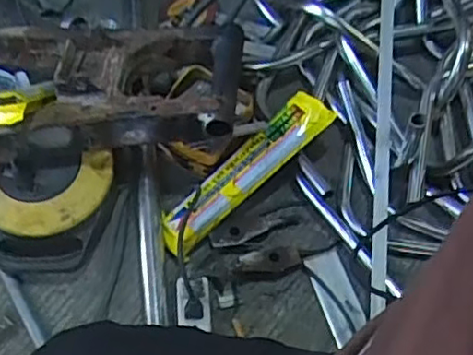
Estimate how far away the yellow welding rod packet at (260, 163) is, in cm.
89.0
